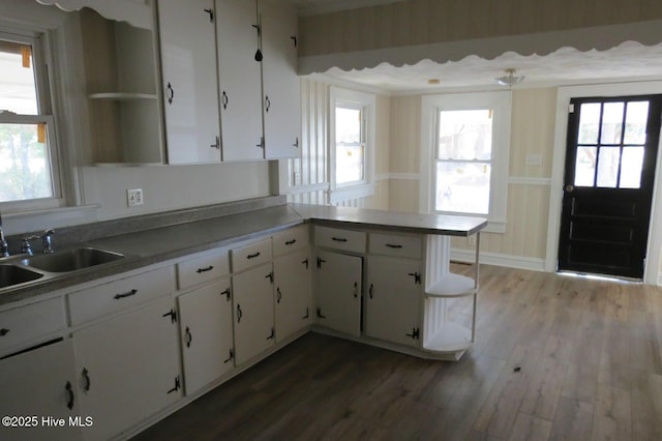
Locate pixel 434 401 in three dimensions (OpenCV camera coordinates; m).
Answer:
(0.61, 1.05, 2.64)

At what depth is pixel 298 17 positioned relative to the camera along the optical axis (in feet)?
12.1

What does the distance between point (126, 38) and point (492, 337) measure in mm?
3266

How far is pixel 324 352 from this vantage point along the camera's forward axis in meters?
3.25

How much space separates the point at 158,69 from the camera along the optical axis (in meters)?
2.62

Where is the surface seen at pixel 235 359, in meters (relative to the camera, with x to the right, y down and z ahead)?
(-0.60, 0.87, 2.84)

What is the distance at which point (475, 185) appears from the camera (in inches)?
228

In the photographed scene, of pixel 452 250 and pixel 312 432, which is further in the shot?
pixel 452 250

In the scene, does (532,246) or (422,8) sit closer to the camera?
(422,8)

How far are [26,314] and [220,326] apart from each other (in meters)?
1.11

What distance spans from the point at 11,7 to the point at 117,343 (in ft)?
5.56

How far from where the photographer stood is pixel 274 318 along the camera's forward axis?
3.14 meters

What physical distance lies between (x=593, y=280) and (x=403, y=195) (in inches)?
97.8

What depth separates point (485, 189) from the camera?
5.73 metres

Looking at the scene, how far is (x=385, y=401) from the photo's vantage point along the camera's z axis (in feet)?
8.67

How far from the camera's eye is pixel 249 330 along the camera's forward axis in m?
2.94

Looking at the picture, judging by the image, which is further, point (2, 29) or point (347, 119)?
point (347, 119)

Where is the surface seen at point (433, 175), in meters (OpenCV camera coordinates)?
(1.37, -0.60, 6.03)

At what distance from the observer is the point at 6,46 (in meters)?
2.27

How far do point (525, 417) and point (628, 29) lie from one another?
7.45 ft

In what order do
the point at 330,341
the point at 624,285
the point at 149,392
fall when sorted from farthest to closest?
the point at 624,285 → the point at 330,341 → the point at 149,392

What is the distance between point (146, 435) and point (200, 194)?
1642 mm

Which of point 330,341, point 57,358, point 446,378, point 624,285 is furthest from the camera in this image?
point 624,285
